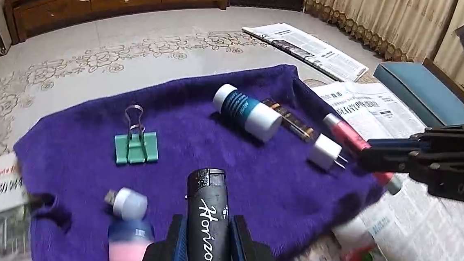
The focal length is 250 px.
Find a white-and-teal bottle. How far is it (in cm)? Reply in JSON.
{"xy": [248, 112], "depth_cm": 25.9}
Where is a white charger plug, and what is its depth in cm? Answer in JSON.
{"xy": [324, 153], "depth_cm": 24.5}
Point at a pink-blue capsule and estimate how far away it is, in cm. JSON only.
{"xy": [130, 243], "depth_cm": 16.7}
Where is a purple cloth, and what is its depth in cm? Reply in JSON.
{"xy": [171, 120], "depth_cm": 28.2}
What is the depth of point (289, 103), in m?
0.325
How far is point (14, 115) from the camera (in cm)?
27.4
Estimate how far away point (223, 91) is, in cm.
27.4
